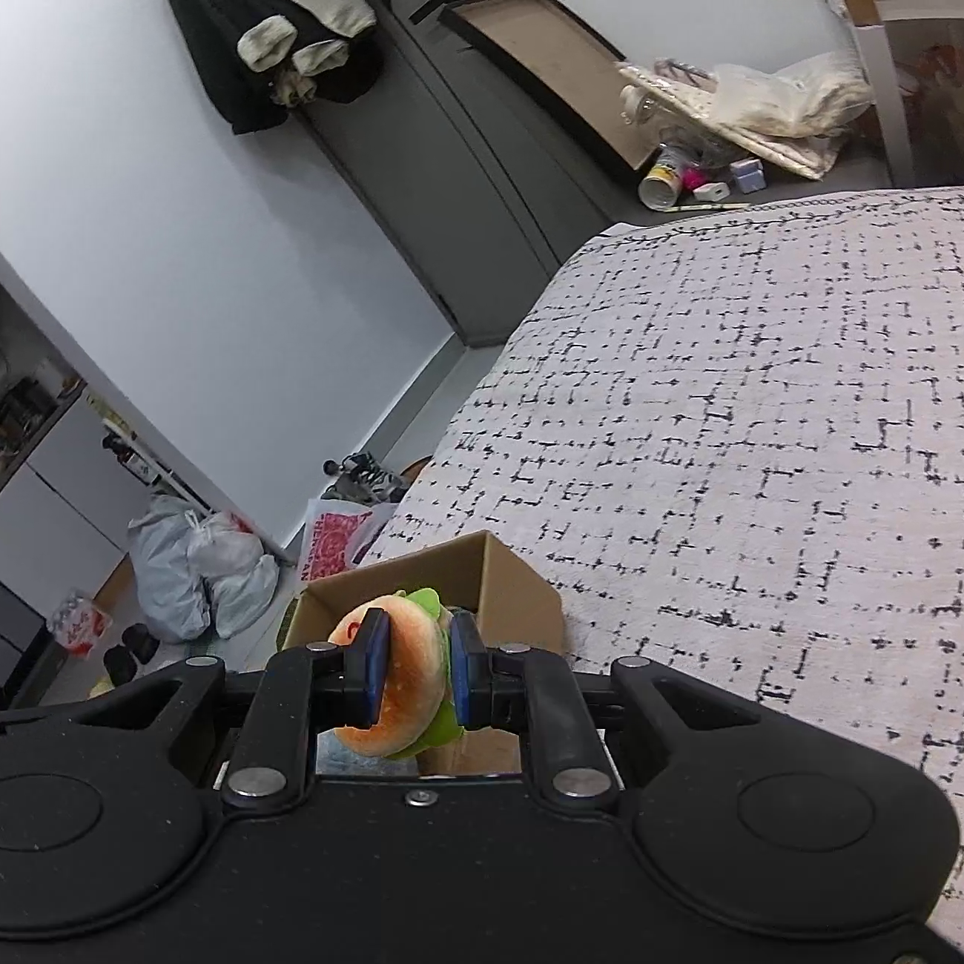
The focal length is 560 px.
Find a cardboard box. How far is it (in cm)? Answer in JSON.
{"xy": [493, 583], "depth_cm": 26.3}
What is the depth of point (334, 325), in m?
1.472
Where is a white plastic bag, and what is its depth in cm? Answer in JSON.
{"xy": [221, 550], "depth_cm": 134.3}
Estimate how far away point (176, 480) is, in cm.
145.4
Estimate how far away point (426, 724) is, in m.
0.128
